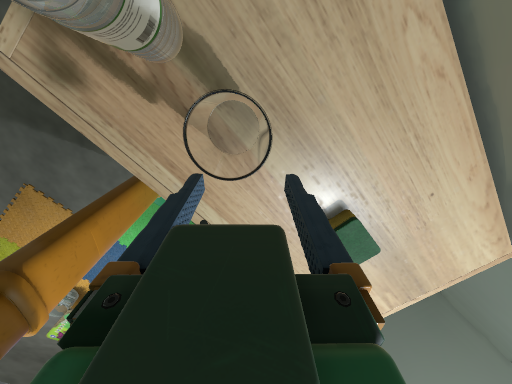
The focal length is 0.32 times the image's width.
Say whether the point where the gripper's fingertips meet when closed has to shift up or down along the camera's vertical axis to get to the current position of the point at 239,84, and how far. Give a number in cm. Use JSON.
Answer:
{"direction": "up", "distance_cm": 12.3}

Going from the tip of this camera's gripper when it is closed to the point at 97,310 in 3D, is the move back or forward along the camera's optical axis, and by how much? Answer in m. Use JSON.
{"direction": "back", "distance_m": 0.117}

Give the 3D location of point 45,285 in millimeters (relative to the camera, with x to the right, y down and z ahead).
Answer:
(-423, 188, 371)

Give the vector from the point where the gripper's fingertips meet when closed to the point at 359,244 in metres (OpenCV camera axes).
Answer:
(0.182, 0.096, 0.138)

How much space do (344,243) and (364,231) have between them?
3.6cm

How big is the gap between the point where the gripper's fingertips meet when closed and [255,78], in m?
0.142

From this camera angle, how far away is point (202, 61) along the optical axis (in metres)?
0.215

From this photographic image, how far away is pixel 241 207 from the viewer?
0.991ft

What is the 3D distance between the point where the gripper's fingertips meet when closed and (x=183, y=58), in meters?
0.168

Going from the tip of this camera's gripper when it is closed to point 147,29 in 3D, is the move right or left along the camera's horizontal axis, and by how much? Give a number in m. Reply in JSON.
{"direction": "left", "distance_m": 0.072}

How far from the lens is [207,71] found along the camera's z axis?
220 mm

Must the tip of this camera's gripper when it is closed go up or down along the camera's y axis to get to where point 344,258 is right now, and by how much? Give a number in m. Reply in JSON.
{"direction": "down", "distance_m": 0.038}

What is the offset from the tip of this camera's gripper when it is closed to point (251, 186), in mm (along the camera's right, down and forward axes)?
(3, 0, 119)

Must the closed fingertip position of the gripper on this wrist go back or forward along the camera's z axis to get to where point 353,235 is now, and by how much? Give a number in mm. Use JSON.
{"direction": "forward", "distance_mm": 130}

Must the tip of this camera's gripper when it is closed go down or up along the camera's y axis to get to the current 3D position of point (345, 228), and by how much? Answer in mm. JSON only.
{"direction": "down", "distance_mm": 66}

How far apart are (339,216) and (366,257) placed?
0.296 feet

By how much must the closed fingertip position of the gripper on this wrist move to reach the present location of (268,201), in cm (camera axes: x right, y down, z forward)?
(3.0, 2.4, 13.2)

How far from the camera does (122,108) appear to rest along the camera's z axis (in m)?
0.232

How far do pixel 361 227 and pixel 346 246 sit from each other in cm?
4.1

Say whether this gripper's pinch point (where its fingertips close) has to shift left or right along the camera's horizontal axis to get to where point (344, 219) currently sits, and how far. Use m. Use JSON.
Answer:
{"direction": "right", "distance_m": 0.152}
